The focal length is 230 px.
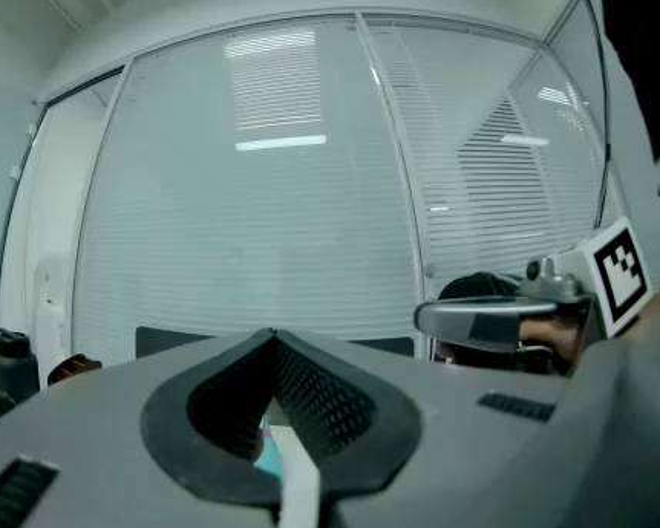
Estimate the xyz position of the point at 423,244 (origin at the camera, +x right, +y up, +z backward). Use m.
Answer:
(0.280, 0.053, -0.698)

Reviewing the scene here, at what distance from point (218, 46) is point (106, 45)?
3.088 ft

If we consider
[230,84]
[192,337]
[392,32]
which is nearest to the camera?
[192,337]

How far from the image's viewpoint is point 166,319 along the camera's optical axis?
2.026 feet

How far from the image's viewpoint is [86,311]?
0.58 metres

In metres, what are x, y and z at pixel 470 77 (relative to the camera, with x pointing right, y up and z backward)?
(0.677, 0.764, -0.780)

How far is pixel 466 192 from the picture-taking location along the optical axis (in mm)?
728

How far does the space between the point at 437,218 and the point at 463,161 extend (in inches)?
9.85

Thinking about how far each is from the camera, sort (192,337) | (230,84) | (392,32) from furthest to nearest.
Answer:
(392,32) > (230,84) > (192,337)

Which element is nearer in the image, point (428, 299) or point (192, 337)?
point (192, 337)

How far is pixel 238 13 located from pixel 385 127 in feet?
3.31

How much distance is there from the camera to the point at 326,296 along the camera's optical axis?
67.4cm

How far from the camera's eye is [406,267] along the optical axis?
2.282 ft

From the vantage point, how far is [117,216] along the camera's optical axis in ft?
1.99

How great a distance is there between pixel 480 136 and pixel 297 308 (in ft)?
2.93

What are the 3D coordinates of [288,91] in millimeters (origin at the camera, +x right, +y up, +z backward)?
(-127, 639, -697)

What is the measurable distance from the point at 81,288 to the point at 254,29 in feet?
4.59

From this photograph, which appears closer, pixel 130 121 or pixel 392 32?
pixel 130 121

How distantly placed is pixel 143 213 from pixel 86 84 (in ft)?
3.73

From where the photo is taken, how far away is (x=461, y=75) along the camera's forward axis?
776mm

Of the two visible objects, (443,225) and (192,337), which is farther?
(443,225)

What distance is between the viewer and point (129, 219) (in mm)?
614

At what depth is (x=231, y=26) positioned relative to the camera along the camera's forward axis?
668 mm
